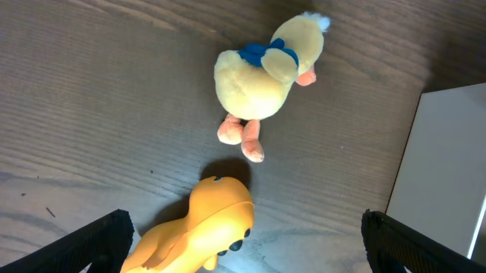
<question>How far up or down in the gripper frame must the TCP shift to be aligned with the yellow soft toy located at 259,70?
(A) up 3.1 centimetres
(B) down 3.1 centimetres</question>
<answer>(A) up 3.1 centimetres</answer>
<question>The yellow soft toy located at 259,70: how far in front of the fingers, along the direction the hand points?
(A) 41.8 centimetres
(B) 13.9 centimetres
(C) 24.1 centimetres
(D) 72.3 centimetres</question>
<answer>(B) 13.9 centimetres</answer>
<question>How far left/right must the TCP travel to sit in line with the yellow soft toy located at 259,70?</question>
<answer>right 1.2 centimetres</answer>
